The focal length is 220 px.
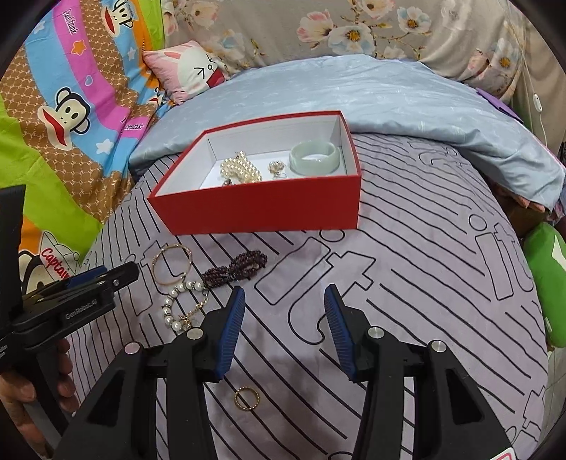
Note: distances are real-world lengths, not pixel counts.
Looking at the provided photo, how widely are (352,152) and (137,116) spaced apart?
2.482 feet

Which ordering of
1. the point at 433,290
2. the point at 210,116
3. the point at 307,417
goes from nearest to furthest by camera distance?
the point at 307,417, the point at 433,290, the point at 210,116

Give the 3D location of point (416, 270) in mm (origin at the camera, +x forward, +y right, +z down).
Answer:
(173, 121, 29)

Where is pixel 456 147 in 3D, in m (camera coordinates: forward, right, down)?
(0.297, 0.331, -0.174)

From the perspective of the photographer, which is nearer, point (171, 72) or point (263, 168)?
point (263, 168)

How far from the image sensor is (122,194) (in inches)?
17.78

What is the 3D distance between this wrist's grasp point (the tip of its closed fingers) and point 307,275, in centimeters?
7.0

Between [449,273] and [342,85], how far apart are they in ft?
1.887

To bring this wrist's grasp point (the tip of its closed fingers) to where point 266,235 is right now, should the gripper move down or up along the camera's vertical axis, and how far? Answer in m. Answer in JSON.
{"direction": "up", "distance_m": 0.039}

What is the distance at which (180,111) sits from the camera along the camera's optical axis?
631mm

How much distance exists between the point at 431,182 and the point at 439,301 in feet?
0.547

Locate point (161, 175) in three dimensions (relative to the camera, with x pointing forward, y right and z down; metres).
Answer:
(0.388, -0.253, -0.130)

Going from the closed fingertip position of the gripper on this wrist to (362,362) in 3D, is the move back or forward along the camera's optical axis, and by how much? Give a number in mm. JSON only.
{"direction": "back", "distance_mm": 63}

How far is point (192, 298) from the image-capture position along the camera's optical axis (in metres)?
0.204

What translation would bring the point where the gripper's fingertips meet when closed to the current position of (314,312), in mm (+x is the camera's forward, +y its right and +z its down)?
(44, 24, 25)

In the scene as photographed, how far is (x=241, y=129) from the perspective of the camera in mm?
325

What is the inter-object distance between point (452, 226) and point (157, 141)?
633mm

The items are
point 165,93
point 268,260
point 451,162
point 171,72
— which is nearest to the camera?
point 268,260

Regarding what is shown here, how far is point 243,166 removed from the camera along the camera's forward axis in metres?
0.290

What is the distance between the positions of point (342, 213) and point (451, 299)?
132 millimetres

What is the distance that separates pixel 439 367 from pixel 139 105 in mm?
988

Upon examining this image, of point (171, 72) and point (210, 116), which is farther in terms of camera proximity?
point (171, 72)

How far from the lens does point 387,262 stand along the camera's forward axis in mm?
185

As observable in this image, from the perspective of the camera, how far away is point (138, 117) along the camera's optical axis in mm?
545

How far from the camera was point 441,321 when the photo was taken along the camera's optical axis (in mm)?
138

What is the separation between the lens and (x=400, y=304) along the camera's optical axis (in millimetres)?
159

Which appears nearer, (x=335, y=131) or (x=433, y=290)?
(x=433, y=290)
